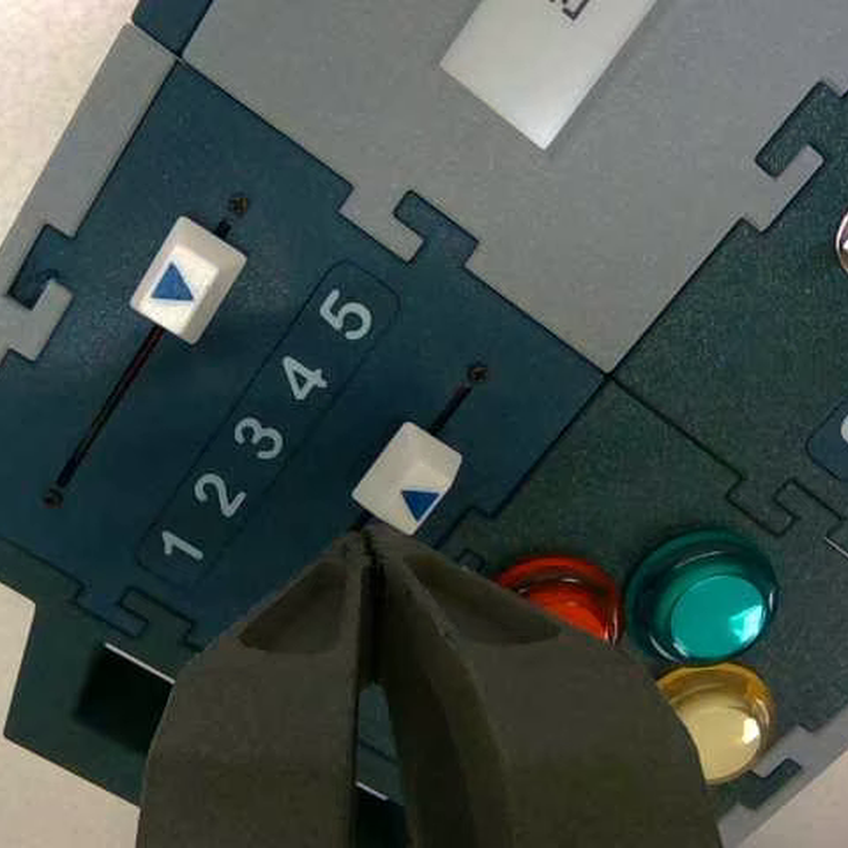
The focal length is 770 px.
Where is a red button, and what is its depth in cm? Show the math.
Pixel: (564, 583)
Opposite edges: (523, 561), (623, 618)
Apparent span = sqrt((623 - 523)^2 + (618 - 561)^2) = 115 px
Actual span ≈ 2.5 cm
Distance from the camera = focal length * actual span / apparent span = 770 * 2.5 / 115 = 16.7 cm
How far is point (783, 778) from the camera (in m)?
0.183
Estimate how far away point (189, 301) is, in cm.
13.0
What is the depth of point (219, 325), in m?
0.146
